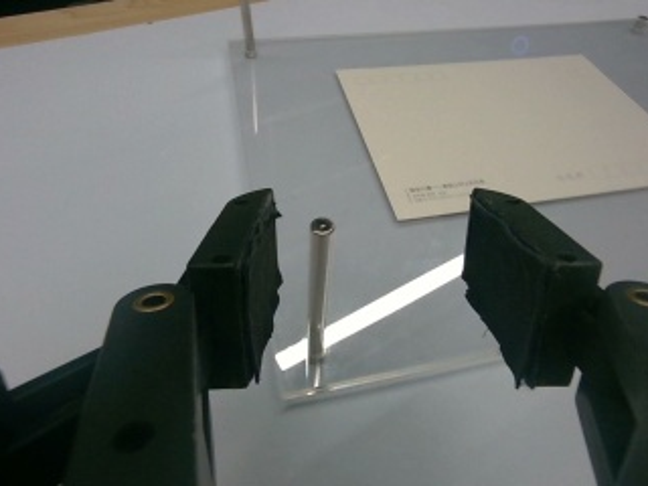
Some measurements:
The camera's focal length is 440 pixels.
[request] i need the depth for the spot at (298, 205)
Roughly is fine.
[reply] It's about 0.21 meters away.
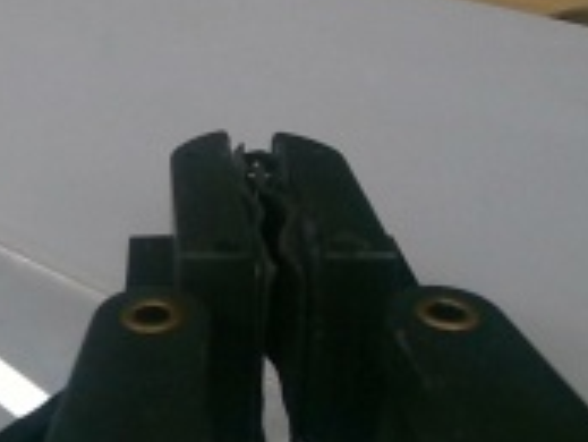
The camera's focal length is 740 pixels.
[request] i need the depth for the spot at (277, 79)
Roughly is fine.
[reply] It's about 0.20 meters away.
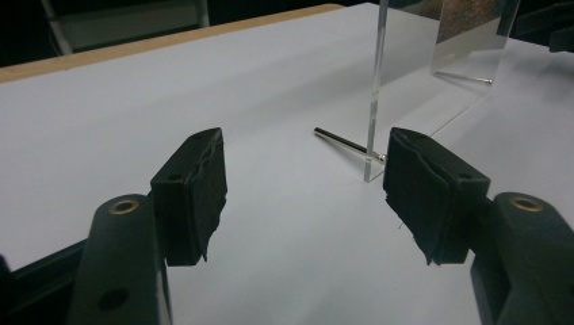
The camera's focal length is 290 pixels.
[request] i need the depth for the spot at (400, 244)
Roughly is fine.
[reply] It's about 0.18 meters away.
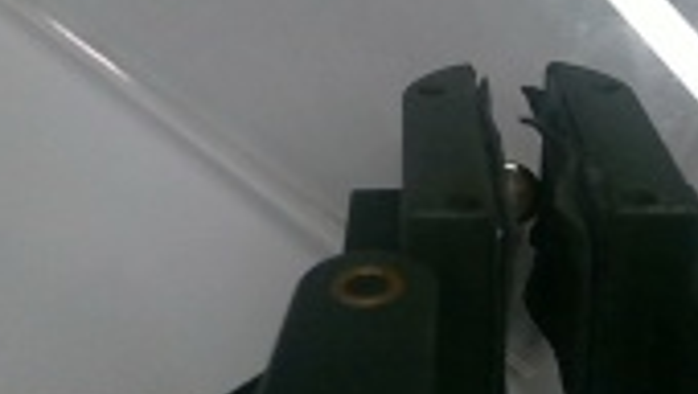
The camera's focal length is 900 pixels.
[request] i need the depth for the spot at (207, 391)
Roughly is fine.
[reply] It's about 0.12 meters away.
